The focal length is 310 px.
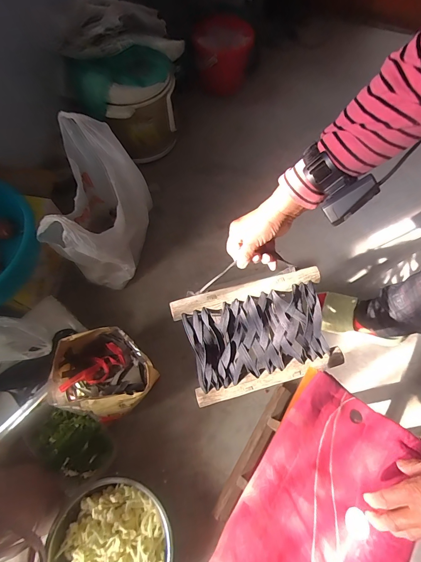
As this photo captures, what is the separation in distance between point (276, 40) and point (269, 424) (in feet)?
4.739

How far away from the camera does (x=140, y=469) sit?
27.54 inches

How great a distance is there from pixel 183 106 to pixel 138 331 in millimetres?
800

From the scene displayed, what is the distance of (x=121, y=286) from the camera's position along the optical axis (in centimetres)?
89.0

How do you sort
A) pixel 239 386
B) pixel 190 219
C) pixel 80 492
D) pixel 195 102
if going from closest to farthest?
pixel 239 386, pixel 80 492, pixel 190 219, pixel 195 102

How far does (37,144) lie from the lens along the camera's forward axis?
1.068 meters

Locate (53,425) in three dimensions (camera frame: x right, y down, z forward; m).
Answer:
(-0.365, 0.337, 0.728)

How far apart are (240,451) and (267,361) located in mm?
305

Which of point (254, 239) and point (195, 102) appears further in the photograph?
point (195, 102)

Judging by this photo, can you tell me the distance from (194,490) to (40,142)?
1.139 metres

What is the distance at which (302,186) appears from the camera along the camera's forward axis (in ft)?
1.338

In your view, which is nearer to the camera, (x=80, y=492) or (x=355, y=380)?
(x=80, y=492)

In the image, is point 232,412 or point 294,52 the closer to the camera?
point 232,412

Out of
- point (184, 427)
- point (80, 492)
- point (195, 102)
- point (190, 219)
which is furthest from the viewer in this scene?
point (195, 102)

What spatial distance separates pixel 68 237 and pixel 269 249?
0.380 meters

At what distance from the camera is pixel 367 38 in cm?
148.7

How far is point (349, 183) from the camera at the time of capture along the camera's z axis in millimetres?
395

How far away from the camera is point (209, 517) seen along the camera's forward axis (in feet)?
2.179

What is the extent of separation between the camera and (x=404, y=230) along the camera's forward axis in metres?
0.971

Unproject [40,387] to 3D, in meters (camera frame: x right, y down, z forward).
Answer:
(-0.398, 0.249, 0.736)

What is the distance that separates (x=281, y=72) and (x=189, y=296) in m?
1.291

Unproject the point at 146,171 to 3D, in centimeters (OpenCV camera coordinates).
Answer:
(-21.4, -36.3, 105.2)

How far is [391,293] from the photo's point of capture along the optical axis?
2.243 feet
